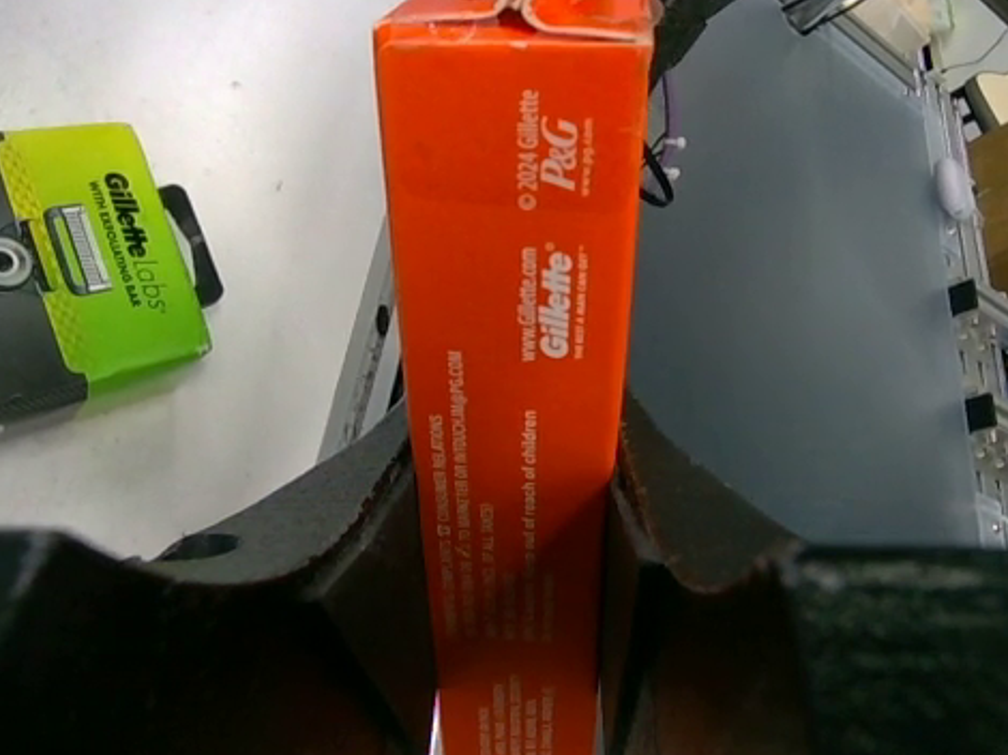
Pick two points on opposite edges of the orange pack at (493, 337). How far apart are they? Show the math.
Real size ≈ 2.4 cm
Edges: (402, 337), (627, 337)
Size in the image = 627 − 402 = 225 px
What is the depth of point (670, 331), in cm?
54.6
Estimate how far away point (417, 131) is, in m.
0.08
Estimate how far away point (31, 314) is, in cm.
27.9
